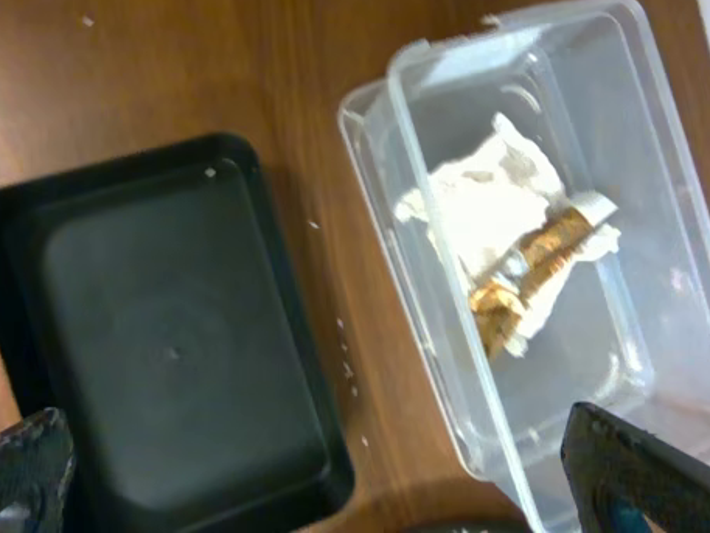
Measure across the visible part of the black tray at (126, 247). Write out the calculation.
Physical size ≈ 19.4 cm
Edges: (18, 399), (301, 311)
Size in pixels = √((301 - 18)² + (399 - 311)²) = 296 px
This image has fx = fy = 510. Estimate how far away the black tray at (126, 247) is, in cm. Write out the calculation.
Distance = focal length × physical size / size in pixels = 510 × 19.4 / 296 = 33.4 cm
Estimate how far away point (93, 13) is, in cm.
35.9
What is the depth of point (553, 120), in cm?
42.6
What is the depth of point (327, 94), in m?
0.392
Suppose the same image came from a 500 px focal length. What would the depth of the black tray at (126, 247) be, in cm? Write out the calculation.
Distance = focal length × physical size / size in pixels = 500 × 19.4 / 296 = 32.8 cm
